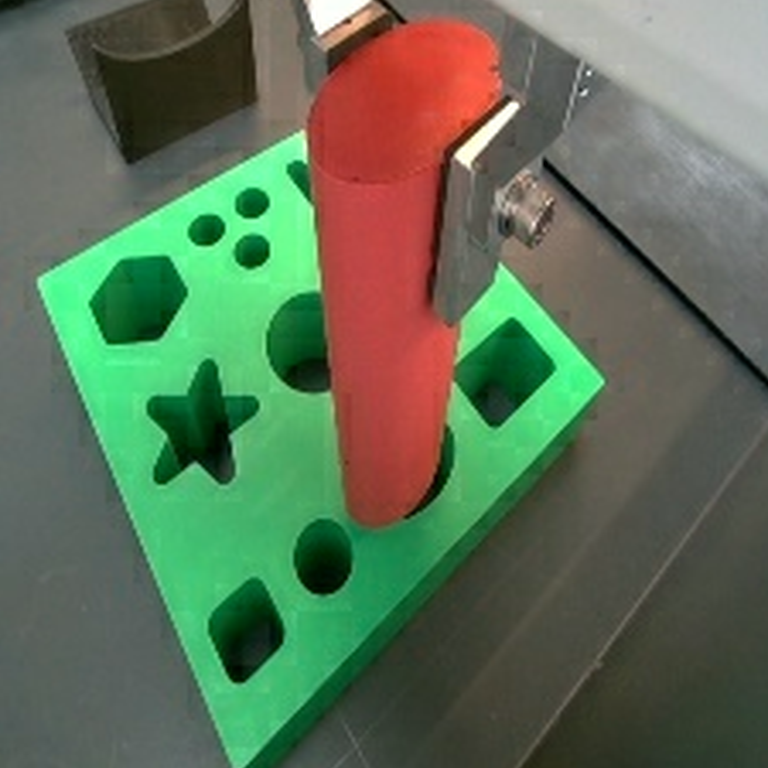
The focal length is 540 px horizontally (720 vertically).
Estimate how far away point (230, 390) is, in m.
0.28
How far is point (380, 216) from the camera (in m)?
0.13
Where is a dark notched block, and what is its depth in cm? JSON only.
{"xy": [155, 73], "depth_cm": 39.9}
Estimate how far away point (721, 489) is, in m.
0.32
